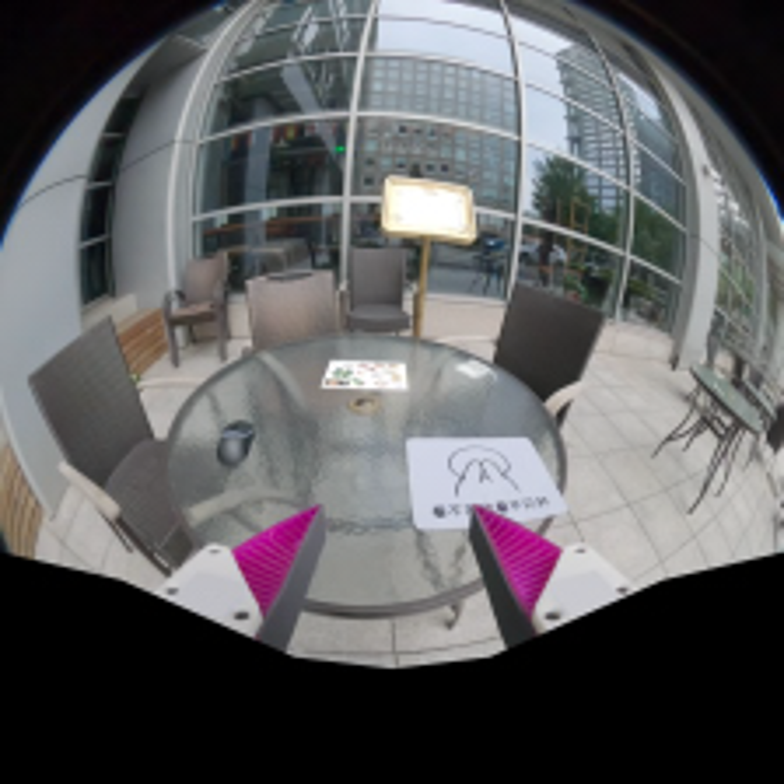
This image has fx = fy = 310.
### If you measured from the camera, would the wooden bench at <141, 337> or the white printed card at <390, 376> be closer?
the white printed card

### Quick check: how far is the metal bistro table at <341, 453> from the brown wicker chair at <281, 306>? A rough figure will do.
~1219 millimetres

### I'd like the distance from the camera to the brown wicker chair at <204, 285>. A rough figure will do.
~2569 millimetres

